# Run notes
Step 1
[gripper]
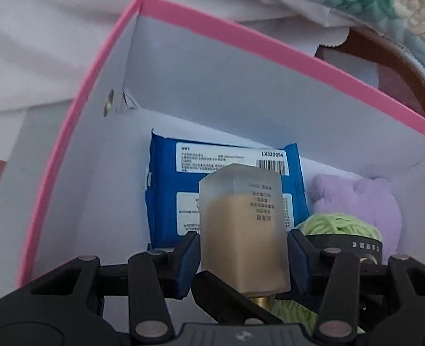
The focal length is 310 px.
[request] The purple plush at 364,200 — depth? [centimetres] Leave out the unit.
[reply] 24.6
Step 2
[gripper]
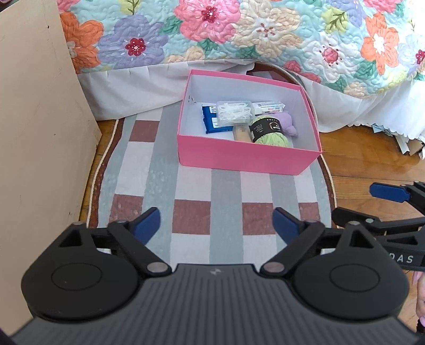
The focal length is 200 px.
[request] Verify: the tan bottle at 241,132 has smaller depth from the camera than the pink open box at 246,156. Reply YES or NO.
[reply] NO
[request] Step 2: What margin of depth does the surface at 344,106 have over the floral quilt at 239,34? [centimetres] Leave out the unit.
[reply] 6.9
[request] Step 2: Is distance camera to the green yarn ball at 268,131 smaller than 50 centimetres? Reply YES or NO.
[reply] YES
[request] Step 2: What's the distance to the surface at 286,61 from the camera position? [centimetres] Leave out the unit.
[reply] 41.8
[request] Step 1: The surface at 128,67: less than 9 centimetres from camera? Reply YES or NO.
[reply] NO
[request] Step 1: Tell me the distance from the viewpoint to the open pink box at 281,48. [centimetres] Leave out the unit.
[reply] 17.3
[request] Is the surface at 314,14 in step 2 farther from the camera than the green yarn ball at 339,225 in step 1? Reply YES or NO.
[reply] YES
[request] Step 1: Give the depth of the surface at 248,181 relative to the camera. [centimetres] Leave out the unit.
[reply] 14.5
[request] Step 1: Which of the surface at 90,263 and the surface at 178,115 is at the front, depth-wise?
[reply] surface at 90,263
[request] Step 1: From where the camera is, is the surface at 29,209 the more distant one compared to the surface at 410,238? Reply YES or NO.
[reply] NO
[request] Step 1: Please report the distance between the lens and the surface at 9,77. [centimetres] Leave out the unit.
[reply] 18.6
